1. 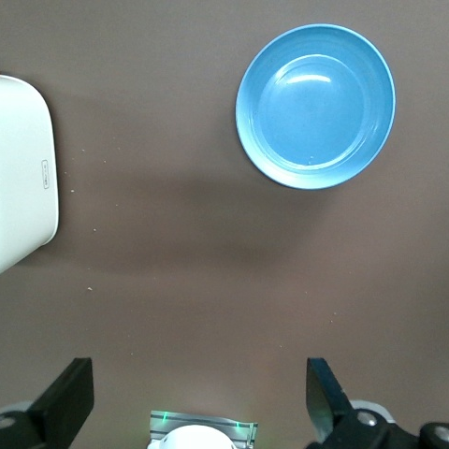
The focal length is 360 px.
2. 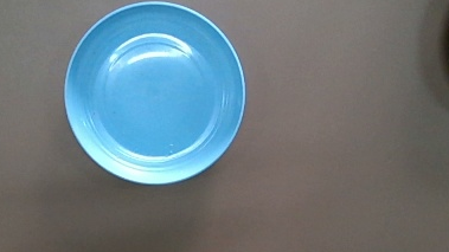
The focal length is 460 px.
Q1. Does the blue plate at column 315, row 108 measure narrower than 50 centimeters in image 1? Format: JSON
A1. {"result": true}

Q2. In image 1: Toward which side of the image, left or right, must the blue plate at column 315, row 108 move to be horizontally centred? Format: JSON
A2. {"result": "left"}

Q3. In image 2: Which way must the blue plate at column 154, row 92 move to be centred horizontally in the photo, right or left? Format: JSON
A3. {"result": "right"}

